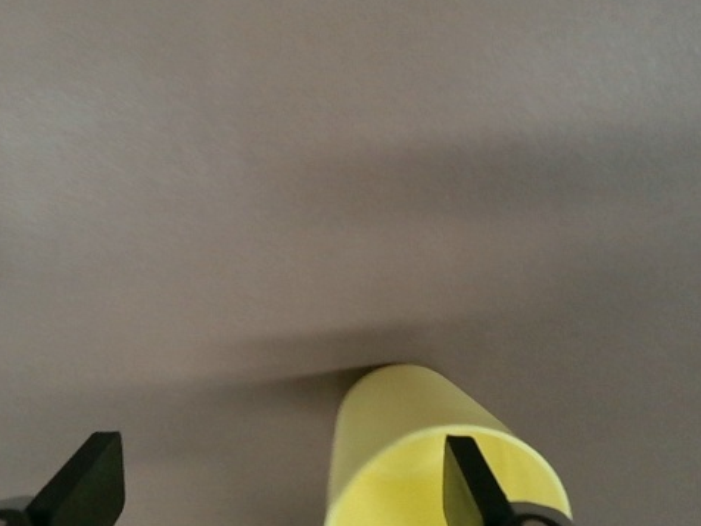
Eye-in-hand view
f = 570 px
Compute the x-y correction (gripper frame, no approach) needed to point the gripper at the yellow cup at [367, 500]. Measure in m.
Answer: Right 0.030 m and down 0.042 m
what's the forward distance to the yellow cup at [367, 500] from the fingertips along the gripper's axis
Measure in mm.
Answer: 62 mm
